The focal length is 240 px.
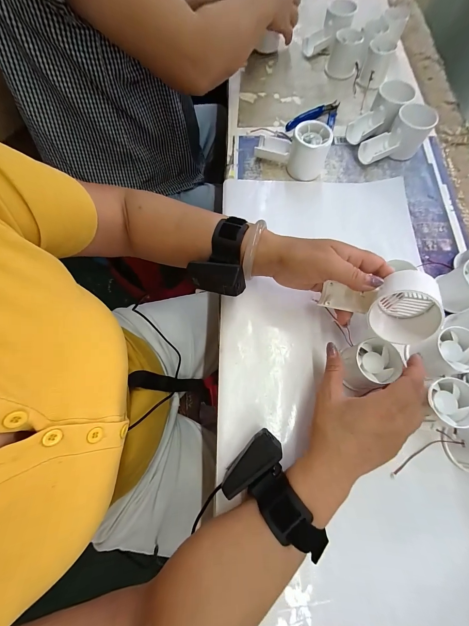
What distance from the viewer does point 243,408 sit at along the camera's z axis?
28.7cm

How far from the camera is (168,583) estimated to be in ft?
0.640

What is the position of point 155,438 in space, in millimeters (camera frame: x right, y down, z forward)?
(-123, 199, 368)

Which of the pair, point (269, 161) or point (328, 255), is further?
point (269, 161)

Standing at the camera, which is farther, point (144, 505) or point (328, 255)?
point (144, 505)

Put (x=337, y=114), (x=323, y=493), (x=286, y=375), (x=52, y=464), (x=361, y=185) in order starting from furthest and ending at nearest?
(x=337, y=114)
(x=361, y=185)
(x=286, y=375)
(x=323, y=493)
(x=52, y=464)

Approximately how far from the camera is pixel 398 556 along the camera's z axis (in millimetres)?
226

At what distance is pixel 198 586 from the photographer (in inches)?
7.04

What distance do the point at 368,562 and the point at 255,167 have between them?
0.549 metres

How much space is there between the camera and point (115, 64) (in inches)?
16.35

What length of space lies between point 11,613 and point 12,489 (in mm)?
78

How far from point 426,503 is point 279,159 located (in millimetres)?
507

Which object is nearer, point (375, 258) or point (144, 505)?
point (375, 258)

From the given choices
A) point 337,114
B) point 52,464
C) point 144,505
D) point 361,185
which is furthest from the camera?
point 337,114

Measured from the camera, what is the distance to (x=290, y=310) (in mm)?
335

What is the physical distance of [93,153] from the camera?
1.736 ft

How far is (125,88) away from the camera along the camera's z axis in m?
0.451

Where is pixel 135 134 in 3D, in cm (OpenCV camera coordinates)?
(-19.4, -34.7, 51.6)

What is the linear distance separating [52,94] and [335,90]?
1.675 feet

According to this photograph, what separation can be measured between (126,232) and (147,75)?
12.80 inches

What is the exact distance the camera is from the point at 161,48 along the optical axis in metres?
0.369

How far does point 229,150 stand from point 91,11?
0.743ft

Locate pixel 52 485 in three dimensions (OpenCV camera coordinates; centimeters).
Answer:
(-13.3, 12.8, 17.1)
